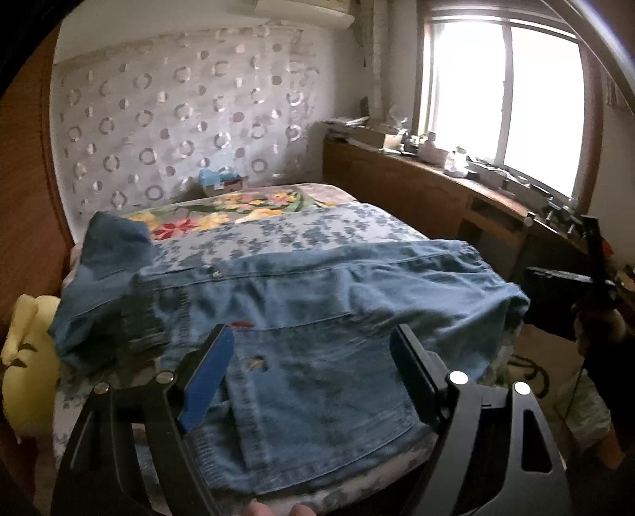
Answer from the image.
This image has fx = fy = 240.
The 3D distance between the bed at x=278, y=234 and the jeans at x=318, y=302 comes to 23.4 centimeters.
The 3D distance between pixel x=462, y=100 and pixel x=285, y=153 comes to 166.7 centimeters.
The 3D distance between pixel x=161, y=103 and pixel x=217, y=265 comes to 200.9 centimeters.
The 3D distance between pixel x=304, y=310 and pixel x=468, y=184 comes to 148.1 centimeters.
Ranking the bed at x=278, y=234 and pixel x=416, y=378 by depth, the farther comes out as the bed at x=278, y=234.
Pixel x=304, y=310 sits 26.4 centimeters from the camera.
